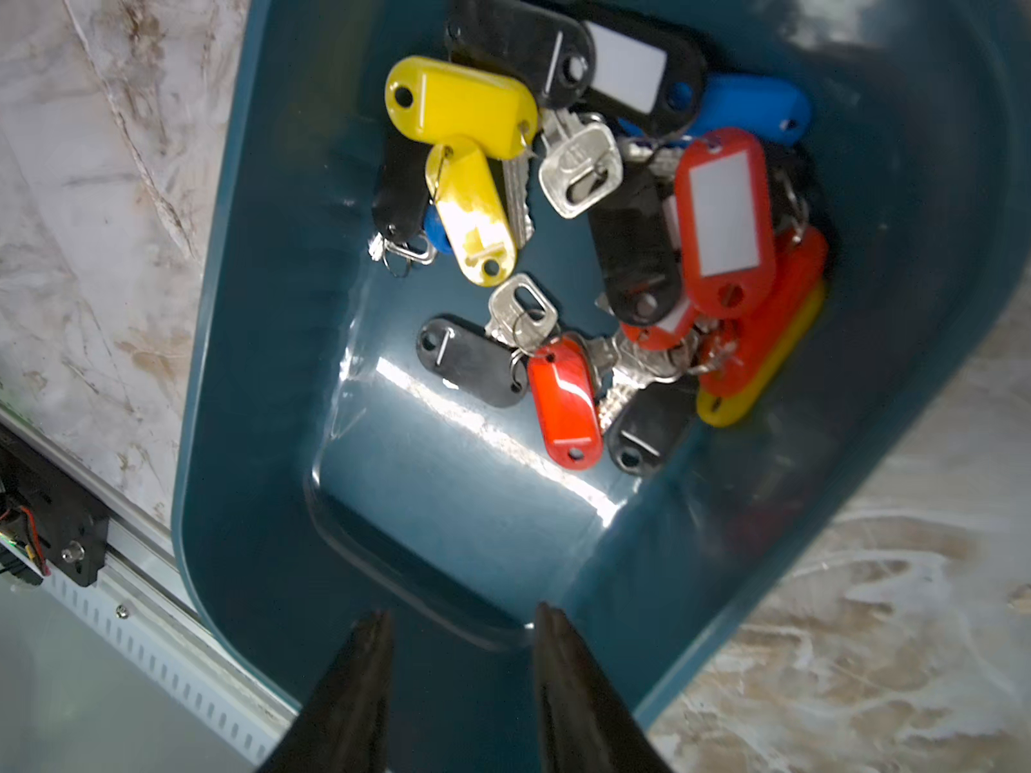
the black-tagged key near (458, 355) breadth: 22 millimetres
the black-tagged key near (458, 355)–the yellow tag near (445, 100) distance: 82 millimetres
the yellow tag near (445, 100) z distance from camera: 136 millimetres
